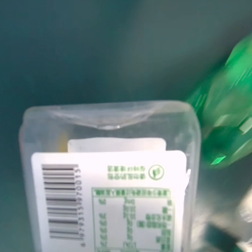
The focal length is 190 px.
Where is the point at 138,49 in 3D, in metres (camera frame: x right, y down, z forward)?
(0.009, -0.058, 0.161)

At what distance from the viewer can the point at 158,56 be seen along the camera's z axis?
16.3 centimetres

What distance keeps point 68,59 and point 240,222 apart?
0.201 m

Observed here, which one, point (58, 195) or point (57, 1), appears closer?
point (58, 195)

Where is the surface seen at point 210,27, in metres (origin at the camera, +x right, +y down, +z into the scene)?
(0.067, -0.074, 0.168)

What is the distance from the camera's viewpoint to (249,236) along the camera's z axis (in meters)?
0.171

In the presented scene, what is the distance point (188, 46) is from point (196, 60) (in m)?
0.012

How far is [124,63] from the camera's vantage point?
0.159 m

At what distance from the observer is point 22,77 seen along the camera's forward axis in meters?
0.149

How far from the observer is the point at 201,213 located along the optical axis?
16.8cm

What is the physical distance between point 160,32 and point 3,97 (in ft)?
0.457

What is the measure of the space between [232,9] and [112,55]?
103 millimetres

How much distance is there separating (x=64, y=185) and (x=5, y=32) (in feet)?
0.490

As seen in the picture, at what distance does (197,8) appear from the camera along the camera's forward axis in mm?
166

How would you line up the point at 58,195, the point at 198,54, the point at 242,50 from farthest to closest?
the point at 198,54 → the point at 242,50 → the point at 58,195

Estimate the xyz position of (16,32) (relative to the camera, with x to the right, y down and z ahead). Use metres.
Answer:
(-0.090, -0.070, 0.149)

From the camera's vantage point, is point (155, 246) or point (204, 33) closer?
point (155, 246)

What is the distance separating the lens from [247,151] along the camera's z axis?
12.7 centimetres

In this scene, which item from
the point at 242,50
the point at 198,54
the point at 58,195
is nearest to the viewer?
the point at 58,195

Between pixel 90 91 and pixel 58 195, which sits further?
pixel 90 91

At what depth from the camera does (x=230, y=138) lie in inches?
4.87

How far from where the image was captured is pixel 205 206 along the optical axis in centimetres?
16.8

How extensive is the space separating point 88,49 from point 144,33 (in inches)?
1.87
